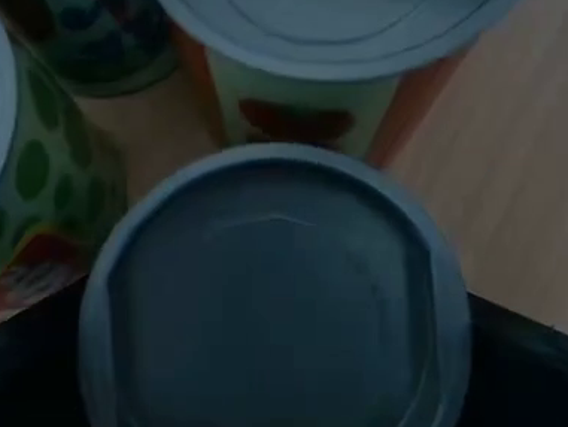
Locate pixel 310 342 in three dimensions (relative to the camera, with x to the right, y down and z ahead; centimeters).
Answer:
(0.4, 2.3, 8.7)

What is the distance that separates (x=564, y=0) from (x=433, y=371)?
0.107 metres

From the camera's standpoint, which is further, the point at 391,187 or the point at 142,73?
the point at 142,73

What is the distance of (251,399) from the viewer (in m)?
0.085

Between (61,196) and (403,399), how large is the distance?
0.071 metres

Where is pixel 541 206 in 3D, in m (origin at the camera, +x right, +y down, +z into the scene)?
(0.060, -0.002, 0.122)

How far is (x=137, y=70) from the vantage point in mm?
123

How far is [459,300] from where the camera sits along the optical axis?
0.083 m

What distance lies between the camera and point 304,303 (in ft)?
0.285

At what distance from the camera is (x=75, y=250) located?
9.7 cm

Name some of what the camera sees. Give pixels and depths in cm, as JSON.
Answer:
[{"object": "grey-topped can", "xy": [273, 326], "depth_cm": 8.6}]

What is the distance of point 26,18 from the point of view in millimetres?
94

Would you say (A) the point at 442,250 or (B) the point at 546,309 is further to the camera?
(B) the point at 546,309

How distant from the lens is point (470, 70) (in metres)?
0.130

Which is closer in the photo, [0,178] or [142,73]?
[0,178]

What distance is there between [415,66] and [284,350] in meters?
0.051

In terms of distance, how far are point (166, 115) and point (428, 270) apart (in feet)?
0.261

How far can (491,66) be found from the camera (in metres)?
0.130
